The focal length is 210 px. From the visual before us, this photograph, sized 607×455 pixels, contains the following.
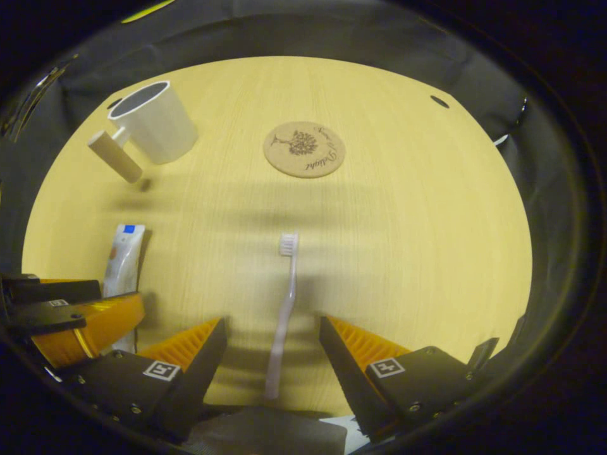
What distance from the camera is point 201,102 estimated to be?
0.23 meters

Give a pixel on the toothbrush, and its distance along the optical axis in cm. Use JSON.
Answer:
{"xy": [285, 309], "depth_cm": 15.3}

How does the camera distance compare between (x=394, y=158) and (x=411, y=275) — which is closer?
(x=411, y=275)

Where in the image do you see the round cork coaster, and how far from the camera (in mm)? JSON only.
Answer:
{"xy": [304, 150], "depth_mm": 207}

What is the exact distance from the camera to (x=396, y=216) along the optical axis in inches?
7.66

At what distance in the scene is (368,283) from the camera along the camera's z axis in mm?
170

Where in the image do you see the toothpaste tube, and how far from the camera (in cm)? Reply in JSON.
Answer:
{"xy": [123, 265], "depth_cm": 12.3}

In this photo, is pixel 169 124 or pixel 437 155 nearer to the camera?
pixel 169 124

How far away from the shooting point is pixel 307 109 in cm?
23.7

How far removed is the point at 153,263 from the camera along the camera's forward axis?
0.15 meters

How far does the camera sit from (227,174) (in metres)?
0.19

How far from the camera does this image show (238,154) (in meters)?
0.20

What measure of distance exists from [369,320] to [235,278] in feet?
0.42

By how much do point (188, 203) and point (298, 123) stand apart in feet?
0.55

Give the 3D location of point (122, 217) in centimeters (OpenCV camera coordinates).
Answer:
(-20.2, -1.5, 16.0)

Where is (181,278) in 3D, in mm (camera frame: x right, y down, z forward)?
(-109, 52, 152)

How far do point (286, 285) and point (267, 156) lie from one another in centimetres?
14.7

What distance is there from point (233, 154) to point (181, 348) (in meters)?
0.21

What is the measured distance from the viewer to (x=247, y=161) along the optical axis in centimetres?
19.7

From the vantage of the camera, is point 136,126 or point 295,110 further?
point 295,110
